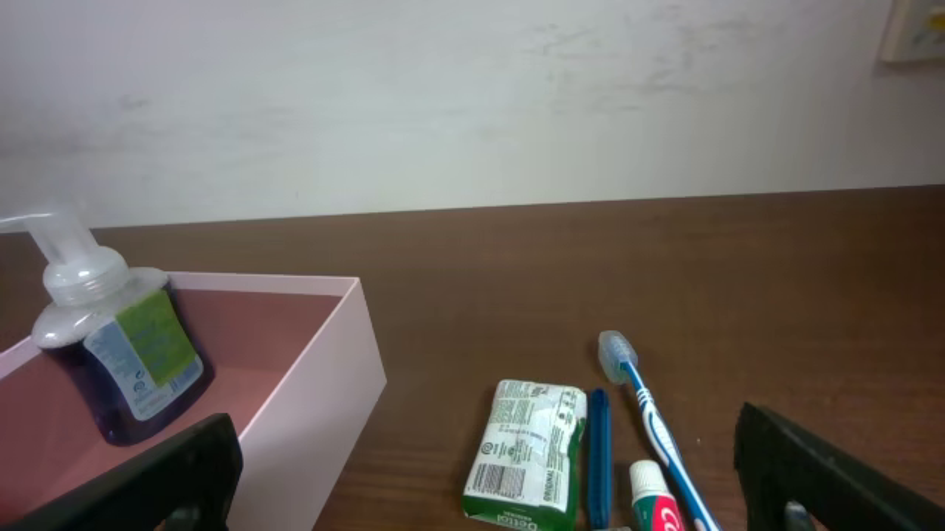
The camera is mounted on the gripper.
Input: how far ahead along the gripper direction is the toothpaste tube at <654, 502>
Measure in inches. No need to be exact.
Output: 4 inches.
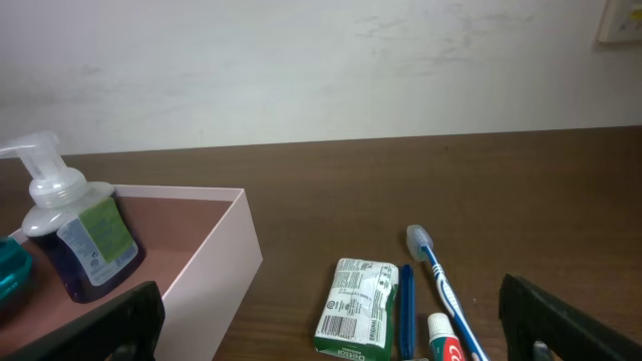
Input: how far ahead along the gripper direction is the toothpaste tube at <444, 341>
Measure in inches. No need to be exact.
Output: 4 inches.
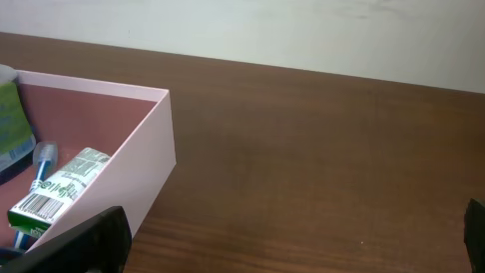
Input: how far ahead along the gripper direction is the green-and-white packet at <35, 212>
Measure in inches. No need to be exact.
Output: 4 inches.
